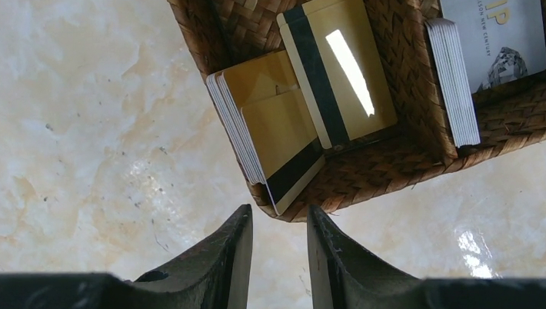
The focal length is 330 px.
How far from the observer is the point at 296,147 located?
0.19 meters

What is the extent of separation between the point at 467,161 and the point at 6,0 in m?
0.29

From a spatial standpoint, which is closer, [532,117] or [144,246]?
[532,117]

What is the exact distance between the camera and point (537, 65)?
20.0 centimetres

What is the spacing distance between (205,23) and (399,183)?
0.13 m

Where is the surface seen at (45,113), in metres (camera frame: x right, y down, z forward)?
(-0.162, -0.029, 0.244)

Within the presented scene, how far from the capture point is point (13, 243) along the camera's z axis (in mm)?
281

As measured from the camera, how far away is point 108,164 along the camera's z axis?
0.25 meters

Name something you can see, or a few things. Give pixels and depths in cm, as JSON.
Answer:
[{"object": "wicker basket", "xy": [361, 185], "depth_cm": 16.8}, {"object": "grey card", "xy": [489, 22], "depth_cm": 19.6}]

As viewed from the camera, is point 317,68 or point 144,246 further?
point 144,246

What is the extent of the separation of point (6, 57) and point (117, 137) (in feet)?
0.29

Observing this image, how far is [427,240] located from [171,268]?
0.753ft

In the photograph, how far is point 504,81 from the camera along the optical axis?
8.05 inches

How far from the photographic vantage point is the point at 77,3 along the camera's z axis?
0.22 metres

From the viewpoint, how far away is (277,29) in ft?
0.69

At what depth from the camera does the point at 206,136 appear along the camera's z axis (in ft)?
0.79

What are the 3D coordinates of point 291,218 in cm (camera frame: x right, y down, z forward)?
(0.9, 3.2, 16.2)

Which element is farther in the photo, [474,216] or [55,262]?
[55,262]
